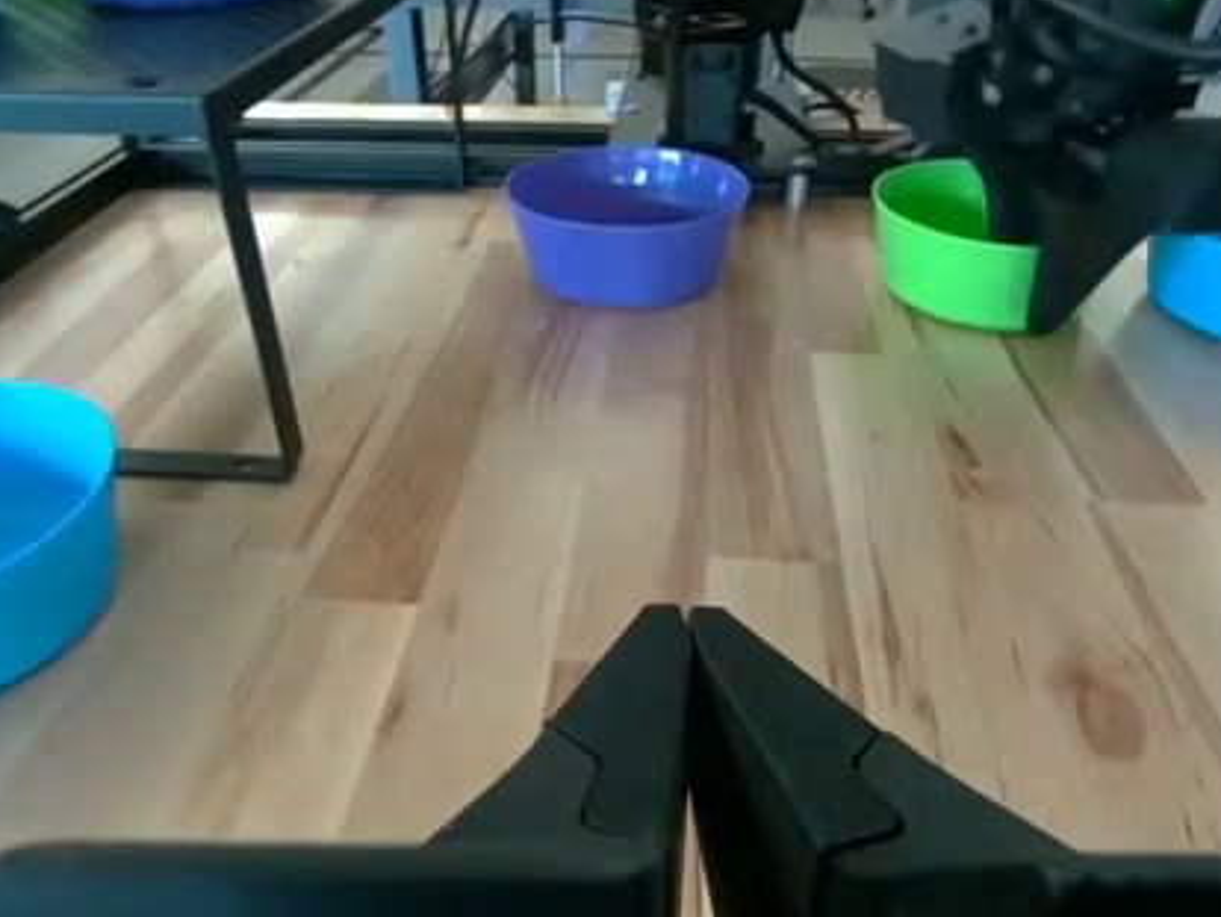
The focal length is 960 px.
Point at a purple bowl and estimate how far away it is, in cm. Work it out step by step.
Location: (659, 252)
Endpoints: (520, 228), (732, 228)
Size in pixels = 732 - 520 = 212 px
True size ≈ 9.9 cm
Depth = focal length · true size / size in pixels = 960 · 9.9 / 212 = 44.8 cm
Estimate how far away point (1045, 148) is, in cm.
35.3
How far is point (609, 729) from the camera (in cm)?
7.3
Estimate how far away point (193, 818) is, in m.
0.23
